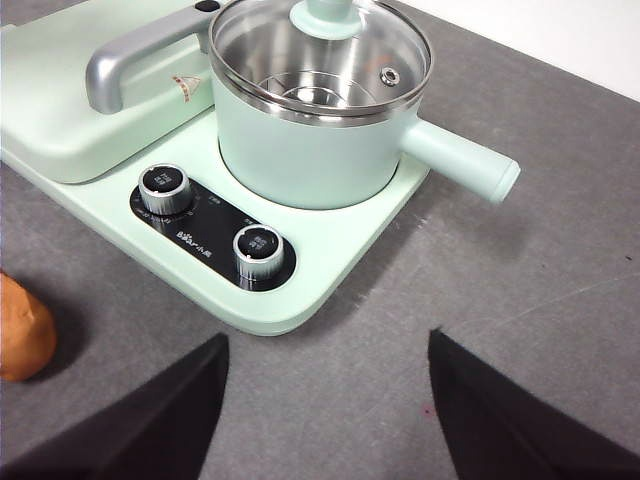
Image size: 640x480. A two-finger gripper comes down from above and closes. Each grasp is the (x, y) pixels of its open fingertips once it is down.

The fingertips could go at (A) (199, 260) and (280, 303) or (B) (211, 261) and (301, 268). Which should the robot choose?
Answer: B

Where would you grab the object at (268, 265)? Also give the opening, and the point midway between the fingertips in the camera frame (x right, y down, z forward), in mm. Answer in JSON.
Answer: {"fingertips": [[217, 256], [297, 257]], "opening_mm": 53, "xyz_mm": [-48, 12, 305]}

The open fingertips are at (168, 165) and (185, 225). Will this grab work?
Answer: Yes

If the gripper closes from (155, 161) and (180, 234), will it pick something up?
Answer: Yes

